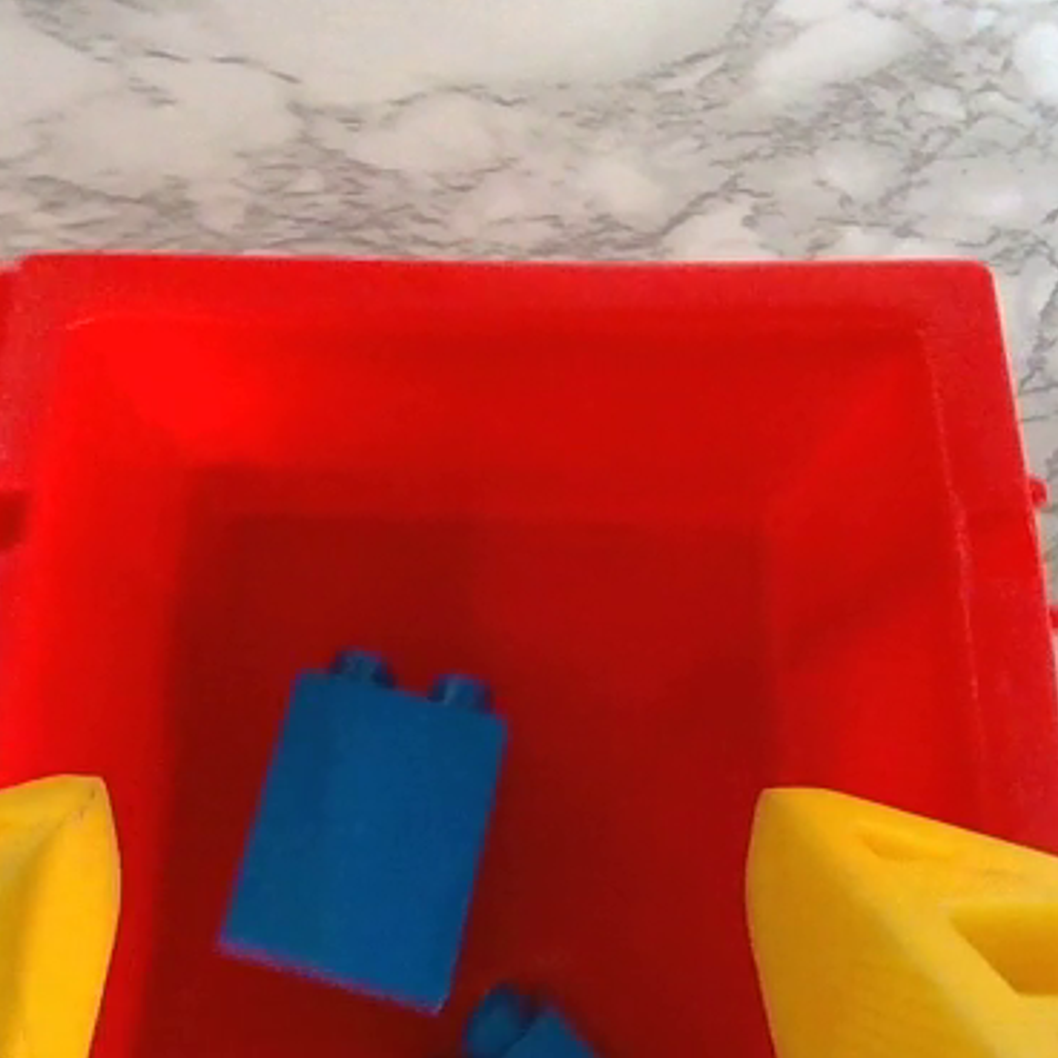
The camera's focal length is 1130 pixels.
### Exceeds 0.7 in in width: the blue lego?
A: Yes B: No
A

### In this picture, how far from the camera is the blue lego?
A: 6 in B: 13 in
A

